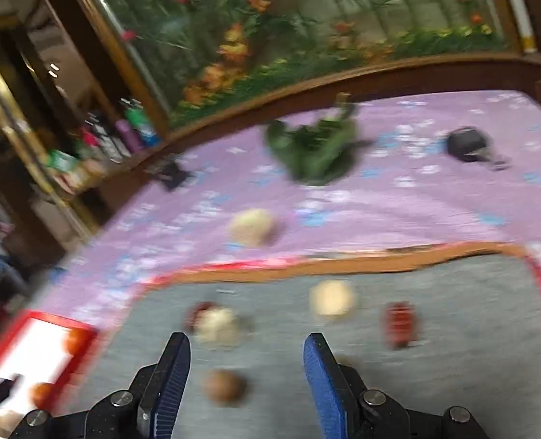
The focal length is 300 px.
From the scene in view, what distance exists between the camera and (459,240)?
20.7cm

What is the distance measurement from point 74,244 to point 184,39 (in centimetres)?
339.5

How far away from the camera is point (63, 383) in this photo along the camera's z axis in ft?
0.687

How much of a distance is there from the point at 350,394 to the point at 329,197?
10.91 inches

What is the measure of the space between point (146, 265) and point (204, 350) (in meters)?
0.206

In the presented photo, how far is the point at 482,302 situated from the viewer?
0.498 feet

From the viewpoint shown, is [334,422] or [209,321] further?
[209,321]

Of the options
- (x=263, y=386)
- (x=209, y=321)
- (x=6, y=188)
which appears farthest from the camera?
(x=6, y=188)

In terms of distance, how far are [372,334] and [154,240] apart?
0.362 metres

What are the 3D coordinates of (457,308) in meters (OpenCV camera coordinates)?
(0.123, 0.051, 0.159)

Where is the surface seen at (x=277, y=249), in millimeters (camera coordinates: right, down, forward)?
(7, 29, 288)

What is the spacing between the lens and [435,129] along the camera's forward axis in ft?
1.256

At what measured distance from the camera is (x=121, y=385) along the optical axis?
0.205 meters

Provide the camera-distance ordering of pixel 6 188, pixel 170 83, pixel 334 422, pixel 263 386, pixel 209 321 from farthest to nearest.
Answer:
pixel 6 188, pixel 170 83, pixel 209 321, pixel 263 386, pixel 334 422

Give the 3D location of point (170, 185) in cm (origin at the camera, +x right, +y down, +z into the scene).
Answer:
(-20.5, -7.5, 59.2)

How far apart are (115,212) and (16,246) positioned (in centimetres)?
292.5

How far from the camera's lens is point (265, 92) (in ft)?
4.345

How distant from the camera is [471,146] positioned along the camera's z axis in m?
0.284

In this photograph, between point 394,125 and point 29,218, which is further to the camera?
point 29,218

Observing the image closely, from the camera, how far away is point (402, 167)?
13.16 inches

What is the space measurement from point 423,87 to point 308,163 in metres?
1.015

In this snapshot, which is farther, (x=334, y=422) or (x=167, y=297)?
(x=167, y=297)

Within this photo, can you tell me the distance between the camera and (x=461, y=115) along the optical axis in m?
0.388
